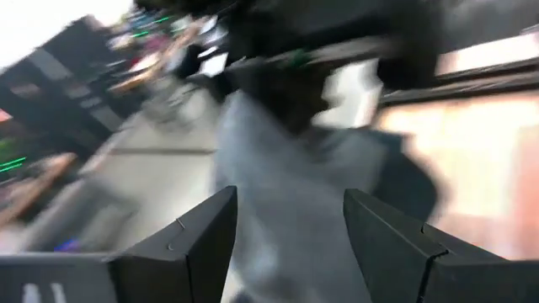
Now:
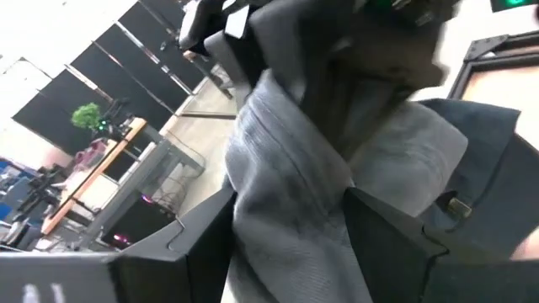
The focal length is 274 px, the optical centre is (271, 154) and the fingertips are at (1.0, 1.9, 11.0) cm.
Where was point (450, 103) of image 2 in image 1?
[368, 130]
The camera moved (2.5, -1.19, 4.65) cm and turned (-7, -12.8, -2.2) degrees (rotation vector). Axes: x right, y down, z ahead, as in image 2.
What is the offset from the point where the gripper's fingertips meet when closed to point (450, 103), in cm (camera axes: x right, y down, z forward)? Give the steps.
Match in image 1: (368, 130)
Lens distortion: small
Corrected for the turn = (368, 130) rotated by (7, 12.8, 2.2) degrees = (449, 96)
Shift in y = 96 - 103 = -7 px, too small to triangulate
Depth ≈ 28.5 cm
Right of the camera ≈ 18.9 cm
Down from the camera ≈ -5.4 cm
From the fingertips = (right, down, depth) - fingertips = (18.9, -5.4, 28.5) - (1.0, 1.9, 11.0) = (17.9, -7.3, 17.5) cm
Between the fingers? no
